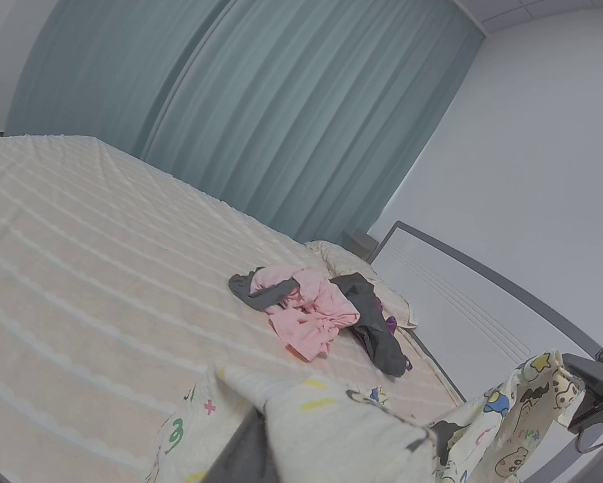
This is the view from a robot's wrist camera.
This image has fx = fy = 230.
Find the distance between pixel (327,246) and the camera. [feet] Tell me briefly. 4.5 ft.
Say the depth of pixel (433,218). [feet] Answer in a sentence. It's roughly 4.1 ft from the lens.
how far away is pixel (195,122) from pixel (139,171)
[feet] Tell me briefly. Close to 2.1 ft.
